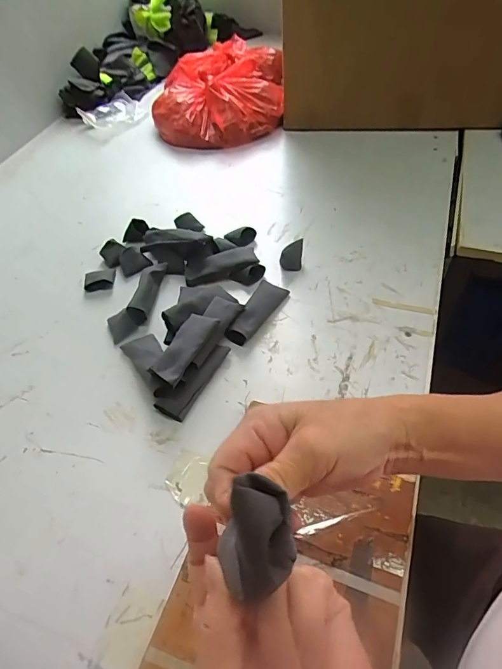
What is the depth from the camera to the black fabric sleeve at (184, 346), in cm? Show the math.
Edge pixels: (206, 317), (161, 379)
Actual size across the view ≈ 8.8 cm
Apparent size = √((206 − 161)² + (379 − 317)²) = 77 px
Focal length ≈ 430 px
Distance = focal length × actual size ÷ apparent size = 430 × 8.8 ÷ 77 = 49.1 cm
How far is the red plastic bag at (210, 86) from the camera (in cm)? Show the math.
Edge pixels: (152, 104), (284, 104)
Actual size across the view ≈ 28.2 cm
Apparent size = 284 − 152 = 132 px
Distance = focal length × actual size ÷ apparent size = 430 × 28.2 ÷ 132 = 91.9 cm
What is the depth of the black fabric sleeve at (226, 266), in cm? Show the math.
Edge pixels: (184, 277), (256, 256)
Actual size across the view ≈ 10.5 cm
Apparent size = √((256 − 184)² + (277 − 256)²) = 75 px
Distance = focal length × actual size ÷ apparent size = 430 × 10.5 ÷ 75 = 60.2 cm
